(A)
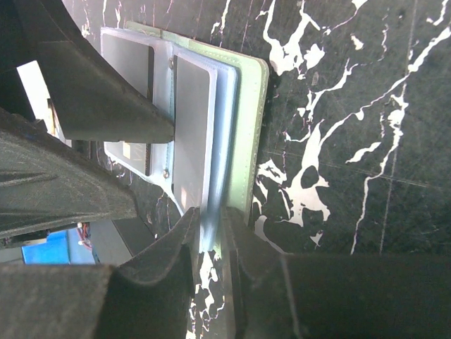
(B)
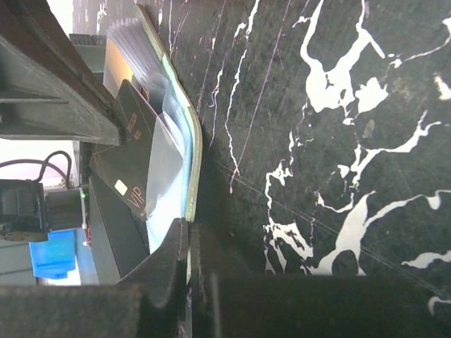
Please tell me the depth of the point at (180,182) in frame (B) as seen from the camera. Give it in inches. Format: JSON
{"estimate_in": 6.3}
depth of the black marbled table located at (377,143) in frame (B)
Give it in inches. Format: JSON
{"estimate_in": 3.1}
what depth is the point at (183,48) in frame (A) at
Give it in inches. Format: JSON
{"estimate_in": 6.3}
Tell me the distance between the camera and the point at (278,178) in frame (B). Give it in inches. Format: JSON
{"estimate_in": 4.4}
